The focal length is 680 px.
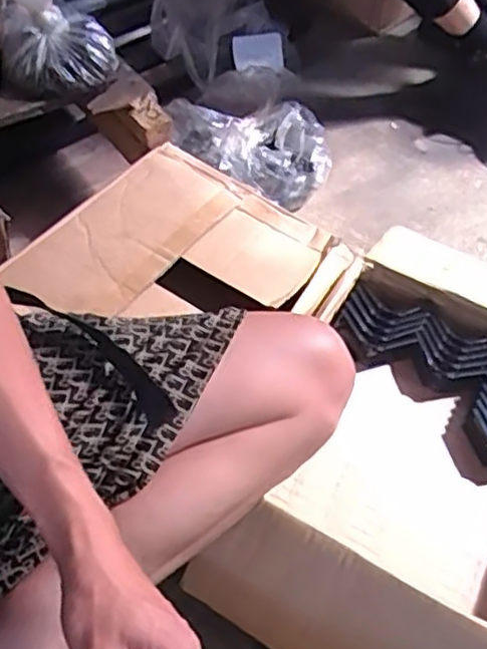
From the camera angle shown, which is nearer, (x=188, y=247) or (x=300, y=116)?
(x=188, y=247)

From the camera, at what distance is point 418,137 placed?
1.119 metres

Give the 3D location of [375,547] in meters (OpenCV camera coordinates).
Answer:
(0.122, 0.206, 0.634)

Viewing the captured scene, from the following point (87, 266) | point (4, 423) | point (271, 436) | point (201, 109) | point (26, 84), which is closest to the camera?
point (4, 423)

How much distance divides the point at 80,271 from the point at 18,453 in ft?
1.136

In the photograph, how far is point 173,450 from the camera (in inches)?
19.95

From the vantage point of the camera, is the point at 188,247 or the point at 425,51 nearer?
the point at 188,247

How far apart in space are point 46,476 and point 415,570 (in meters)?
0.368

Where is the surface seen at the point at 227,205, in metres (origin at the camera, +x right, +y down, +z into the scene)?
(-0.019, -0.142, 0.814)

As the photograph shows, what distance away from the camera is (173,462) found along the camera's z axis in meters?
0.506

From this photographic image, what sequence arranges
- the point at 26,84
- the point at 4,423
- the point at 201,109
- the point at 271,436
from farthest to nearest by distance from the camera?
the point at 201,109 > the point at 26,84 > the point at 271,436 > the point at 4,423

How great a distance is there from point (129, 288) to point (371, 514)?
13.21 inches

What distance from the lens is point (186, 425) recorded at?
510 millimetres

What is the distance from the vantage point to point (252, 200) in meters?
0.824

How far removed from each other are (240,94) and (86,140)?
25.5cm

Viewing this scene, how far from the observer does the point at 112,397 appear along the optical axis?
1.647 feet

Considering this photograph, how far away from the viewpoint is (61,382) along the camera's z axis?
503 millimetres

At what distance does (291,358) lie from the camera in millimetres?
551

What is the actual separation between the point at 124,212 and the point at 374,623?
0.507 metres

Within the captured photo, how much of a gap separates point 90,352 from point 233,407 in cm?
11.6

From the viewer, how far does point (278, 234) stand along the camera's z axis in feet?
2.641

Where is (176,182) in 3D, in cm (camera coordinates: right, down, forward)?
(-8.1, -17.2, 82.6)
